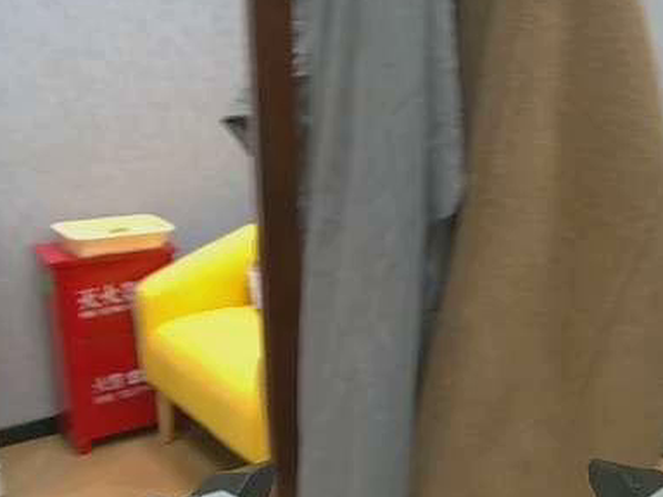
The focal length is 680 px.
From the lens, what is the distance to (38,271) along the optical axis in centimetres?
203.4

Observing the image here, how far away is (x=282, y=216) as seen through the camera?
1.844 ft

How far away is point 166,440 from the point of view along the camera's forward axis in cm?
197.0

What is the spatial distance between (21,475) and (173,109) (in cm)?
115.7

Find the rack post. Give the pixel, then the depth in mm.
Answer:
(268, 187), 556 mm

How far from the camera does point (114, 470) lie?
1.859 meters

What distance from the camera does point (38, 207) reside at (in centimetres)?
203.0

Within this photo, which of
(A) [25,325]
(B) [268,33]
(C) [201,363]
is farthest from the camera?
(A) [25,325]

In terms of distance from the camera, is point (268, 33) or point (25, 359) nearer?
point (268, 33)

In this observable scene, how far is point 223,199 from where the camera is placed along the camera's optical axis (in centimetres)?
234.4

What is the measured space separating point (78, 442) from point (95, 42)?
1.143 metres

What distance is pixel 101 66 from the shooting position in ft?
6.880

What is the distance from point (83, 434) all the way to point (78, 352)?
240 millimetres

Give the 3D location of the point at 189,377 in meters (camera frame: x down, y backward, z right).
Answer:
(0.310, -1.644, -0.338)

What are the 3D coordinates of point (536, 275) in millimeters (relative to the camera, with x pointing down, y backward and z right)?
(16, -403, 124)

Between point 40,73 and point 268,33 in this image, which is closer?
point 268,33

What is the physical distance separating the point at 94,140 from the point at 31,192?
0.231 meters

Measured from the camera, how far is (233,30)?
7.497 ft
